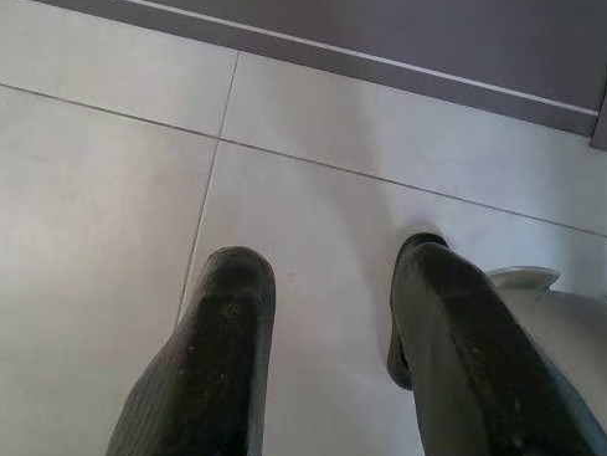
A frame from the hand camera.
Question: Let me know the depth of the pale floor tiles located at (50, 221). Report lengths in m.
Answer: 0.632 meters

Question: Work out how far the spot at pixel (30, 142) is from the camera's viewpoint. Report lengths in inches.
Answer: 24.7 inches

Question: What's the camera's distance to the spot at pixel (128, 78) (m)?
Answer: 0.620 meters

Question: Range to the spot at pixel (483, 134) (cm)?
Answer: 61.4 centimeters

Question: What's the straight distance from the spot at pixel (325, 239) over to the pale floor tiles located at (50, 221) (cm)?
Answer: 34.9 centimeters

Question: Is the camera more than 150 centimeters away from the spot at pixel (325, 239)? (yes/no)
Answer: no

